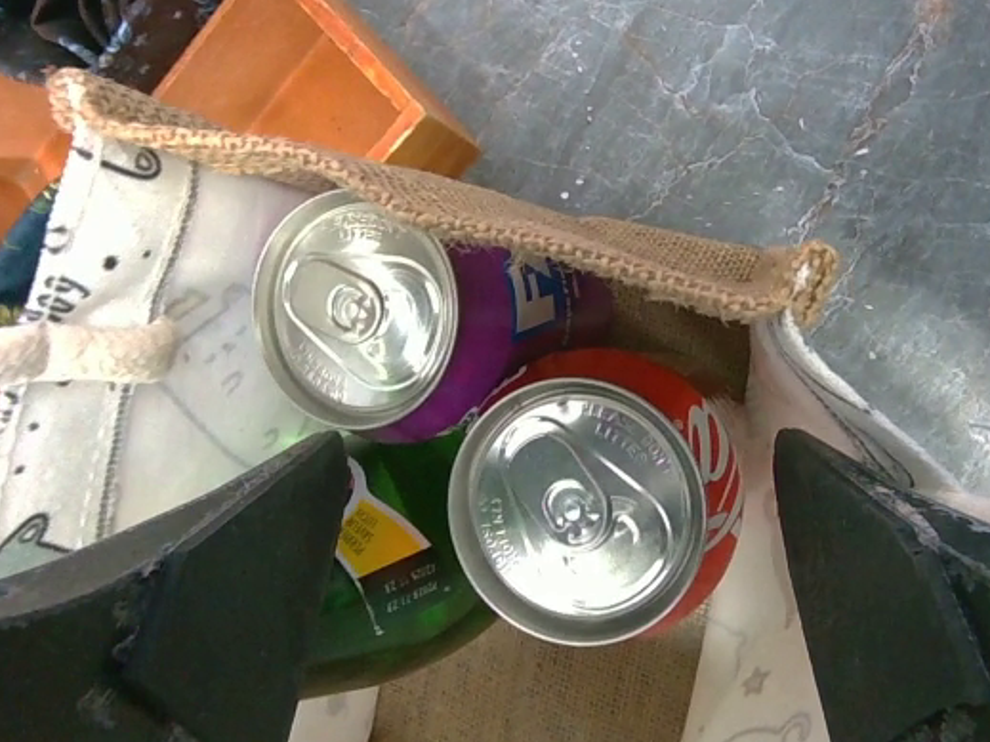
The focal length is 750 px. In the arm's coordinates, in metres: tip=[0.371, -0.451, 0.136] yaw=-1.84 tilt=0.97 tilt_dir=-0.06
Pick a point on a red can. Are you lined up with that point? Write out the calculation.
Red can: at (588, 412)
Spot straight below the gripper: (559, 444)
Error right in the image ≈ 0.006 m
Error up in the image ≈ 0.006 m
Image right, in the arm's axes = (cos(yaw), sin(yaw)) = (cos(-1.84), sin(-1.84)) = (-0.266, -0.964)
Image up, in the arm's axes = (-sin(yaw), cos(yaw)) = (0.964, -0.266)
Move = error right × image right + error up × image up = 0.006 × (-0.266, -0.964) + 0.006 × (0.964, -0.266) = (0.004, -0.007) m
Target = tip + move = (0.371, -0.451) + (0.004, -0.007) = (0.375, -0.458) m
Length of the move = √(0.004² + (-0.007)²) = 0.008 m
Lined up (within 0.02 m)? 0.008 < 0.02, so yes
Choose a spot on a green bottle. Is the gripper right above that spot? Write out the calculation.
Green bottle: at (401, 607)
Spot straight below the gripper: (559, 444)
Error right in the image ≈ -0.041 m
Error up in the image ≈ -0.038 m
Image right, in the arm's axes = (cos(yaw), sin(yaw)) = (cos(-1.84), sin(-1.84)) = (-0.266, -0.964)
Image up, in the arm's axes = (-sin(yaw), cos(yaw)) = (0.964, -0.266)
Move = error right × image right + error up × image up = -0.041 × (-0.266, -0.964) + (-0.038) × (0.964, -0.266) = (-0.026, 0.050) m
Target = tip + move = (0.371, -0.451) + (-0.026, 0.050) = (0.345, -0.401) m
Length of the move = √((-0.026)² + 0.050²) = 0.056 m
Lined up (within 0.02 m)? 0.056 ≥ 0.02, so no
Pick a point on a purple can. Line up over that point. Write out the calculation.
Purple can: at (390, 330)
Spot straight below the gripper: (559, 444)
Error right in the image ≈ -0.039 m
Error up in the image ≈ 0.024 m
Image right, in the arm's axes = (cos(yaw), sin(yaw)) = (cos(-1.84), sin(-1.84)) = (-0.266, -0.964)
Image up, in the arm's axes = (-sin(yaw), cos(yaw)) = (0.964, -0.266)
Move = error right × image right + error up × image up = -0.039 × (-0.266, -0.964) + 0.024 × (0.964, -0.266) = (0.034, 0.031) m
Target = tip + move = (0.371, -0.451) + (0.034, 0.031) = (0.405, -0.420) m
Length of the move = √(0.034² + 0.031²) = 0.046 m
Lined up before the move (within 0.02 m)? 0.046 ≥ 0.02, so no
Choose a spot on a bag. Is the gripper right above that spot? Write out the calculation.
Bag: at (168, 403)
Spot straight below the gripper: (559, 444)
Error right in the image ≈ -0.090 m
Error up in the image ≈ 0.008 m
Image right, in the arm's axes = (cos(yaw), sin(yaw)) = (cos(-1.84), sin(-1.84)) = (-0.266, -0.964)
Image up, in the arm's axes = (-sin(yaw), cos(yaw)) = (0.964, -0.266)
Move = error right × image right + error up × image up = -0.090 × (-0.266, -0.964) + 0.008 × (0.964, -0.266) = (0.032, 0.085) m
Target = tip + move = (0.371, -0.451) + (0.032, 0.085) = (0.403, -0.366) m
Length of the move = √(0.032² + 0.085²) = 0.091 m
Lined up (within 0.02 m)? 0.091 ≥ 0.02, so no
